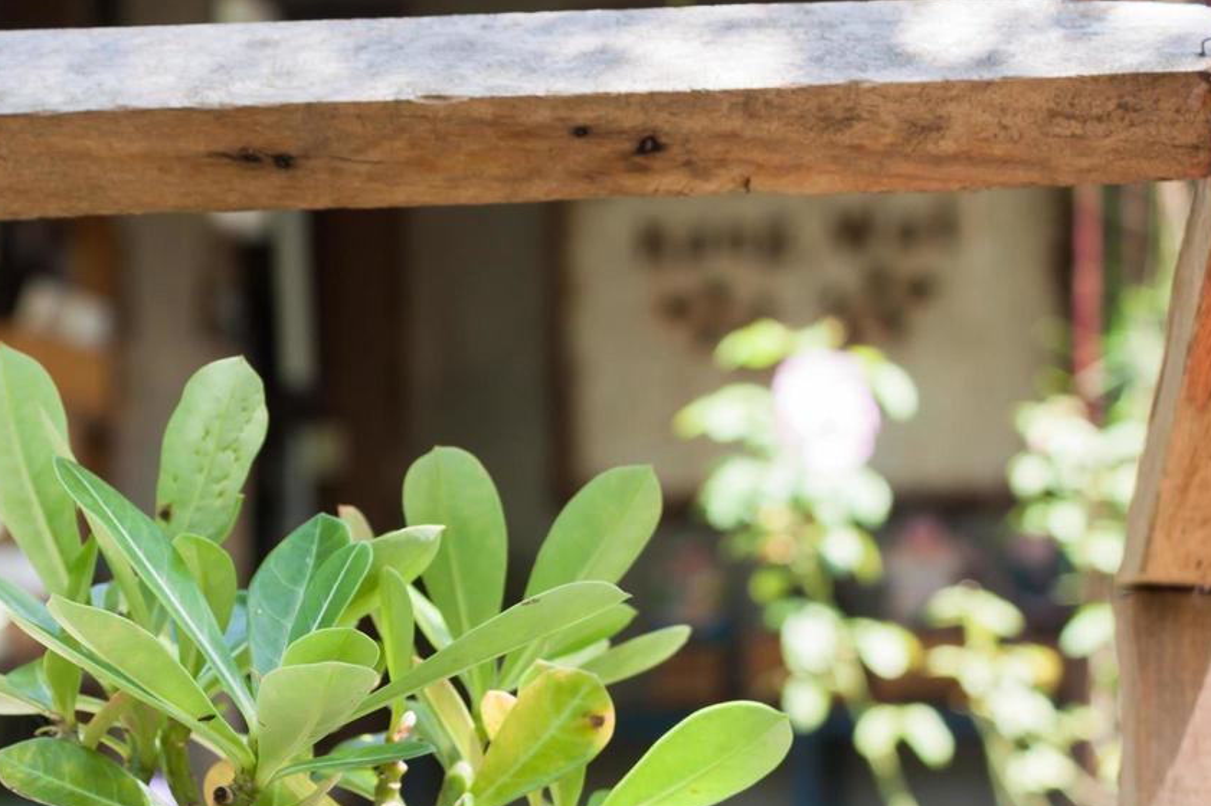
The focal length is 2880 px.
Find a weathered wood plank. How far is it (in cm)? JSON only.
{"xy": [377, 112], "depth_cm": 95.7}
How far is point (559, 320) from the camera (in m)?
3.835
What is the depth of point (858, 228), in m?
3.674
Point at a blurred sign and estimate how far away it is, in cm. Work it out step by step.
Pixel: (799, 275)
Opposite edges: (566, 318), (1061, 310)
Apparent size = √((1061 − 566)² + (318 − 310)²) = 495 px
Physical size ≈ 63.6 cm
Depth = focal length × physical size / apparent size = 2880 × 63.6 / 495 = 370.0 cm
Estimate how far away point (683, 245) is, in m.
3.754
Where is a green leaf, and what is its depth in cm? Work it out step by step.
Pixel: (503, 635)
Opposite edges: (359, 710), (611, 585)
Apparent size = √((611 − 359)² + (710 − 585)²) = 281 px
Physical size ≈ 8.9 cm
Depth = focal length × physical size / apparent size = 2880 × 8.9 / 281 = 91.2 cm
